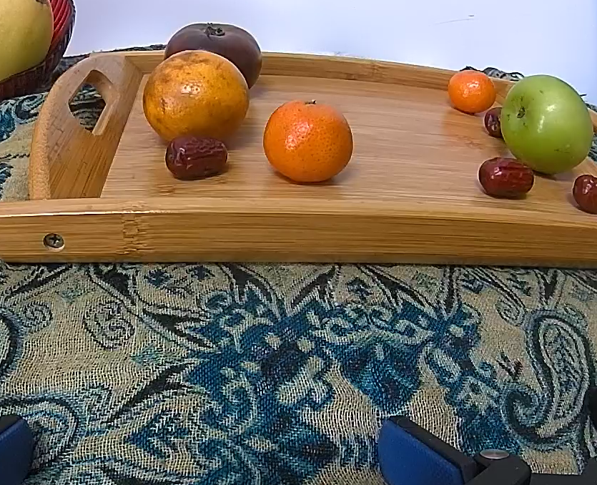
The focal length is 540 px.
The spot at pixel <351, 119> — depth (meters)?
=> 0.340 meters from the camera.
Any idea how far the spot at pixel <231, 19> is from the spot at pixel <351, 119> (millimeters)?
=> They're about 326 millimeters apart.
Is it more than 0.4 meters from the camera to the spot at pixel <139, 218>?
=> No.
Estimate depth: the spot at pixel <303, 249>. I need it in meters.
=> 0.207 meters from the camera.
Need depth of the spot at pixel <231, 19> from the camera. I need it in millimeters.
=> Roughly 588 millimeters from the viewpoint.
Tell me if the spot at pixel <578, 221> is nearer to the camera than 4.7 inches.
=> No.
